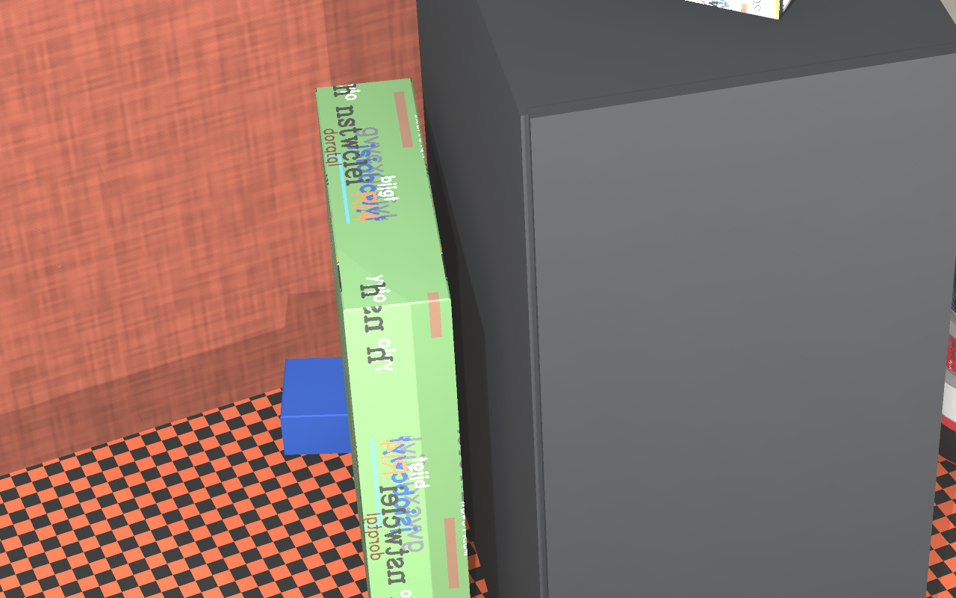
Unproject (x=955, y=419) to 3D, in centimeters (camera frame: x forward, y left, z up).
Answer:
(158.8, -28.5, -7.2)

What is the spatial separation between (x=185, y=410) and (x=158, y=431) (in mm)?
342

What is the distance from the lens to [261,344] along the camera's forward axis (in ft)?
6.590

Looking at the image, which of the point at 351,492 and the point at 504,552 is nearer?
the point at 504,552

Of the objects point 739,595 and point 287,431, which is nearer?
point 739,595

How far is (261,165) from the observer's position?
1911mm

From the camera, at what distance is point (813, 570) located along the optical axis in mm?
1353

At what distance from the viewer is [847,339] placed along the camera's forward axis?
49.58 inches

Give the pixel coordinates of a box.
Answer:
[394,341]

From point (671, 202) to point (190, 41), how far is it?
0.711 metres

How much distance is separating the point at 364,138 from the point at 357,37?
480mm

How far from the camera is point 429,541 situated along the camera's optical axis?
1.405 metres

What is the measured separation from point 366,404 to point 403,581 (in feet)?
0.420

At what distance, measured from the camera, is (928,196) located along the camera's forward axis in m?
1.215

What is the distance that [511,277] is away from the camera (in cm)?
125.0

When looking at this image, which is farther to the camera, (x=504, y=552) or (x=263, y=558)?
(x=263, y=558)

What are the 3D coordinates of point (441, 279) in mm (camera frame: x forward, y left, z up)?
(1316, 18, 9)

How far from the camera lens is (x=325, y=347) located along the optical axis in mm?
2037
